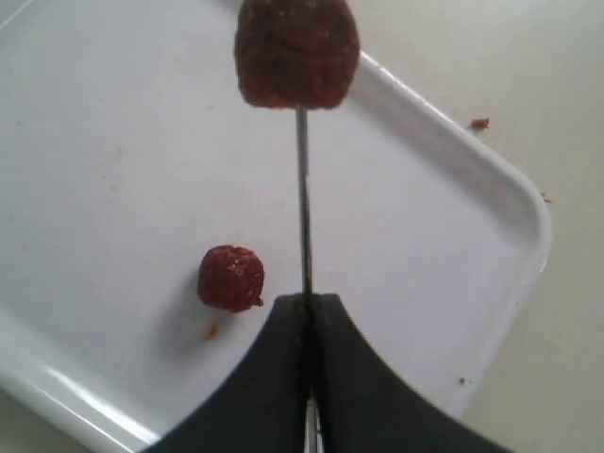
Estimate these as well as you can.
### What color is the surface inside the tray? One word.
White

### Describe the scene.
A dark gripper holds a thin metal skewer with a dark red, wrinkled piece of food on it. Below is a white tray with rounded corners, holding another dark red piece. A few small reddish crumbs are scattered around on a pale surface.

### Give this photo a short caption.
Skewering dark red fruit over a tray

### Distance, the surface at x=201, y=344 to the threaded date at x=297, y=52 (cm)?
13.8 cm

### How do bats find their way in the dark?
Many bats use echolocation, making sounds and listening for the echoes.

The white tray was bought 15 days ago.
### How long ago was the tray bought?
15 days ago

